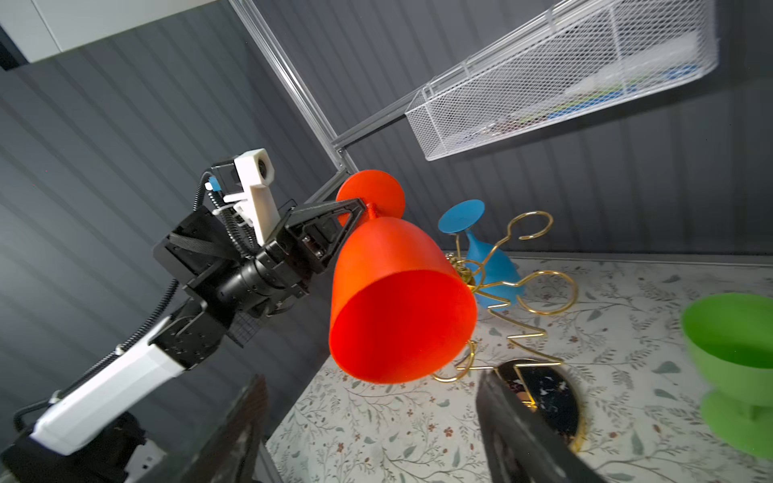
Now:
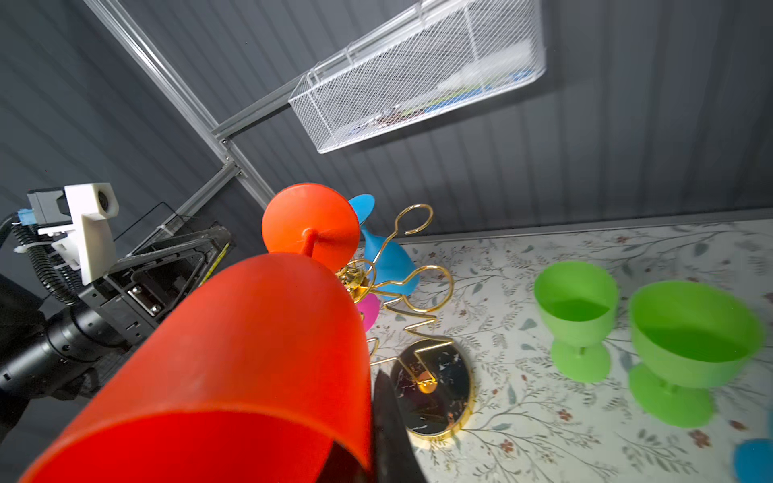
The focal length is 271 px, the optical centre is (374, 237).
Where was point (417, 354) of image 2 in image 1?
[517, 369]
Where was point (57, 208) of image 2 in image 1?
moved
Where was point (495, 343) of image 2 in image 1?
[617, 380]
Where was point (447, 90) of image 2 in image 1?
[577, 95]
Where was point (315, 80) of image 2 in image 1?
[430, 93]
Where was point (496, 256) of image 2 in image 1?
[623, 283]
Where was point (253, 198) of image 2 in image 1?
hidden
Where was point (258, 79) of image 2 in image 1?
[376, 96]
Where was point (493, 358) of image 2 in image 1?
[613, 396]
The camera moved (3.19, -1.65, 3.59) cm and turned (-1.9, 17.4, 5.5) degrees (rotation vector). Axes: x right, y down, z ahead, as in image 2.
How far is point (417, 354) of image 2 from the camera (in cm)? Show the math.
Same point in image 1: (517, 369)
Lens distortion: small, but non-square pixels can throw off triangulation
Depth by eye ≈ 52.6 cm
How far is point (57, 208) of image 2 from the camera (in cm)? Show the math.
Same point in image 1: it moved, so can't triangulate
Depth by eye ≈ 23.0 cm
